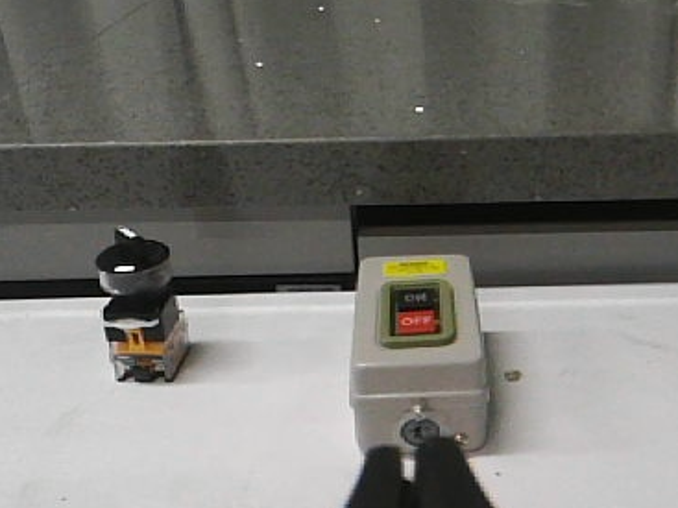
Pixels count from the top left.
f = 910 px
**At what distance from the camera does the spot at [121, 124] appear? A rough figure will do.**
541mm

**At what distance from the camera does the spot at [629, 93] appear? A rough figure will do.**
549mm

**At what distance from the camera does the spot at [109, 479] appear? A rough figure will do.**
406mm

